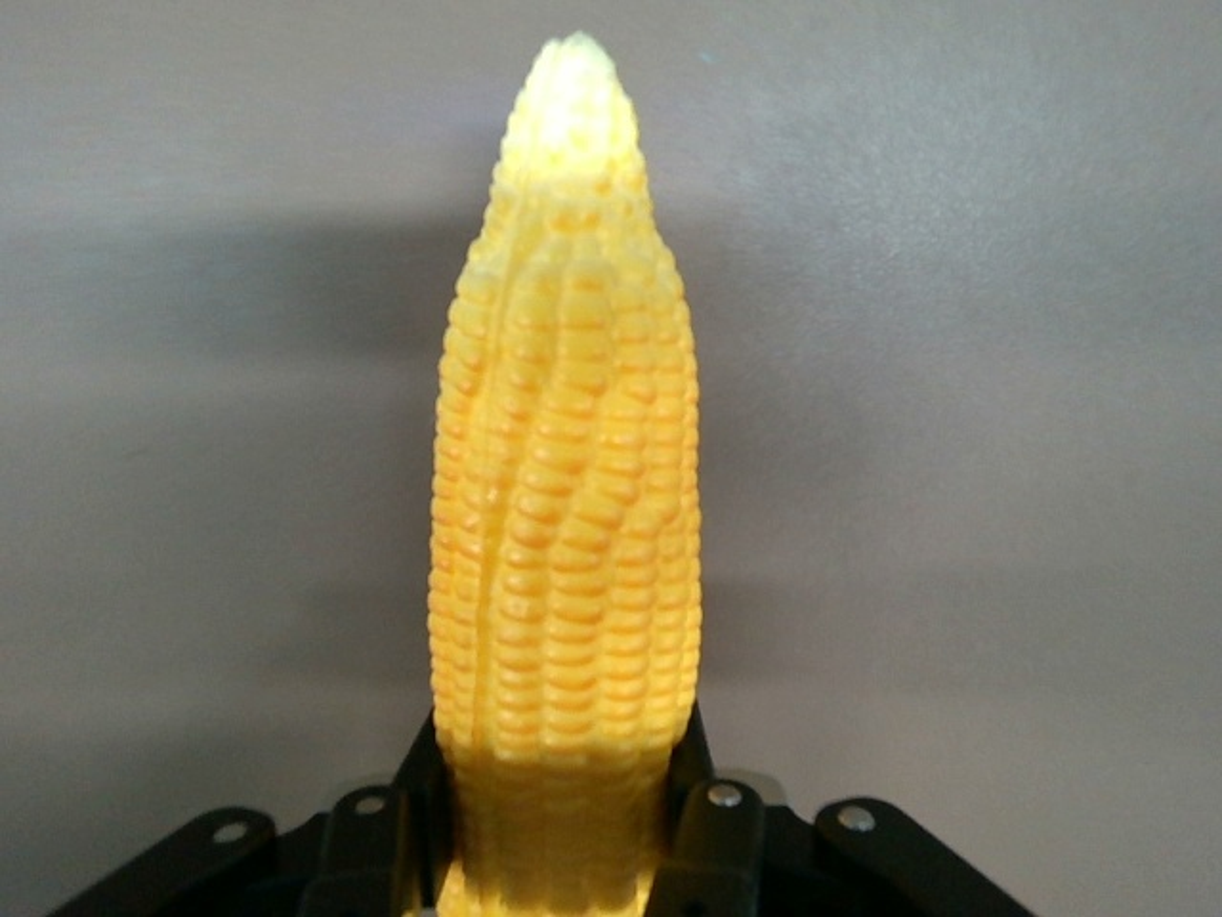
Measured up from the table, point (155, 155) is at 0.0 in.
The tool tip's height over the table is 1.3 in.
